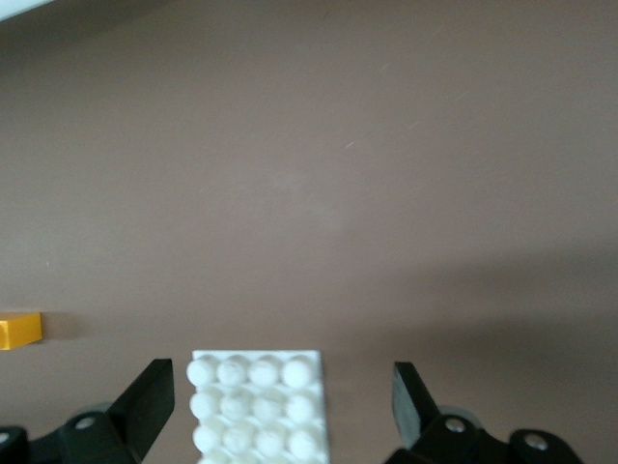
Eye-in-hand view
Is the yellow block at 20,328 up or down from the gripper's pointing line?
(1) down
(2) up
(1) down
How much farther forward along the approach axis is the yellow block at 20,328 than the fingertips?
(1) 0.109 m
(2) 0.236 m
(2) 0.236 m
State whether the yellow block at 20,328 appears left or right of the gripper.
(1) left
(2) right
(1) left
